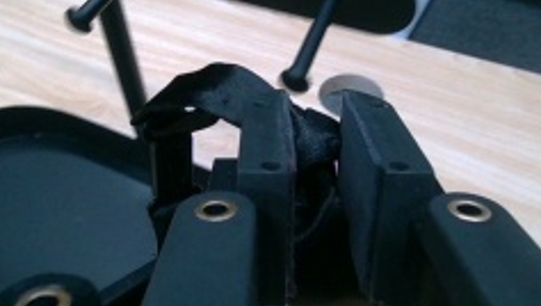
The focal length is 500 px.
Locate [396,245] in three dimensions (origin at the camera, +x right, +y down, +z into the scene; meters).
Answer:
(0.020, 0.015, 0.081)

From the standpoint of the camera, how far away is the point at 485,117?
14.25 inches

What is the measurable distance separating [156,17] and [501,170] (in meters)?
0.312

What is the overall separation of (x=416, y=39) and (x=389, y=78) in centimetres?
109.0

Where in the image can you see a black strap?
(217,101)

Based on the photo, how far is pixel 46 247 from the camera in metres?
0.296

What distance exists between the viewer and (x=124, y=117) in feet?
1.202

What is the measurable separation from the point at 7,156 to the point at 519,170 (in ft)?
1.136

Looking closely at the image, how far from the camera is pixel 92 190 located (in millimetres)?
321

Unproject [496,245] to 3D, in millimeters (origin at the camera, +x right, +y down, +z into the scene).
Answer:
(29, 12, 64)

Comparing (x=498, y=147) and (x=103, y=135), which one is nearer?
(x=103, y=135)

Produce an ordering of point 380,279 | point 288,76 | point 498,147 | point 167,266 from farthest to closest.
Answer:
1. point 498,147
2. point 288,76
3. point 380,279
4. point 167,266

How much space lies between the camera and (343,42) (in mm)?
418

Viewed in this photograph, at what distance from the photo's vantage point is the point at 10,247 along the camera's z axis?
297 millimetres

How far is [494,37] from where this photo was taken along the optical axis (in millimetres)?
1404

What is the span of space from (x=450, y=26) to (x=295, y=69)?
1.462m

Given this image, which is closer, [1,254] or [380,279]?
[380,279]

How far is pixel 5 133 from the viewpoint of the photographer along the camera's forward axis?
1.129 ft
